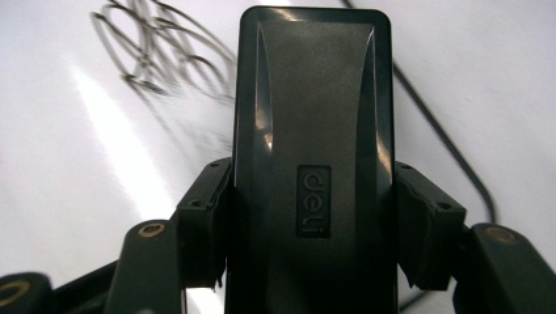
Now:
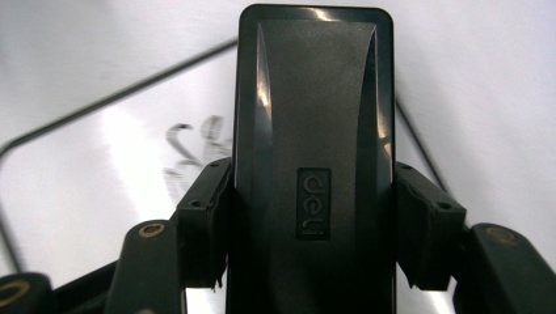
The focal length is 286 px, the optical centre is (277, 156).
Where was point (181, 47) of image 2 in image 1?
out of view
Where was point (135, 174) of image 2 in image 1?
[66, 24]
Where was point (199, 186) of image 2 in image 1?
on the gripper
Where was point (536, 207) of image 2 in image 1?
[444, 20]
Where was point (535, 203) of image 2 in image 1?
[443, 17]
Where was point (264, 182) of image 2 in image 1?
moved
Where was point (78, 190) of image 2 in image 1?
[13, 42]
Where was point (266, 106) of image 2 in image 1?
moved
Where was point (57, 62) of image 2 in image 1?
out of view
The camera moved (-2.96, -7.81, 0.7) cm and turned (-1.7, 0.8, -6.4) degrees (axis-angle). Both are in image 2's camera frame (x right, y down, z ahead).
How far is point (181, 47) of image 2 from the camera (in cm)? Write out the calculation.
Match in image 1: out of view, so can't triangulate
Estimated depth ≈ 12.2 cm
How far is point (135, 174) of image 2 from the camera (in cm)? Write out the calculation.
Match in image 1: (66, 24)
Lens distortion: small
Without the rotation = (66, 24) rotated by (1.7, -0.8, 6.4) degrees = (73, -12)
Shift in y = -12 − 174 = -186 px
Pixels from centre = -12 − 156 = -168 px
Depth = (focal length × move down − pixels from centre × move ahead) ÷ shift = (286 × (-7.81) − (-168) × 0.7) ÷ (-186) = (-2233.66 − (-117.6)) ÷ (-186) = -2116.06 ÷ (-186) = 11.4 cm
